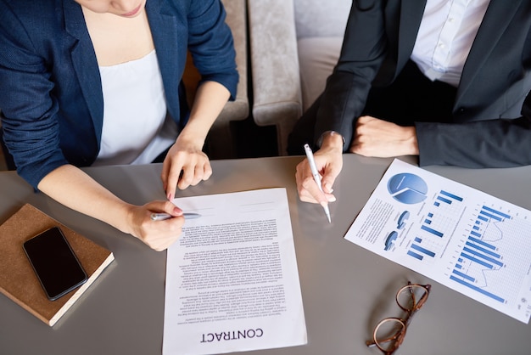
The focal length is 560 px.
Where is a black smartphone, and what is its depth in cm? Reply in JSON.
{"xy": [54, 262], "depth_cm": 90.0}
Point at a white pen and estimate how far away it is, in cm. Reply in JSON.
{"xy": [315, 176], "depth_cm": 93.7}
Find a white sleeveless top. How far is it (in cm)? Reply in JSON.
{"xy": [134, 113], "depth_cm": 114.6}
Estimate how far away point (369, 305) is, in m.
0.863
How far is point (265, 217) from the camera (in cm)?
95.2
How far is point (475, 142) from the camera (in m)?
0.997
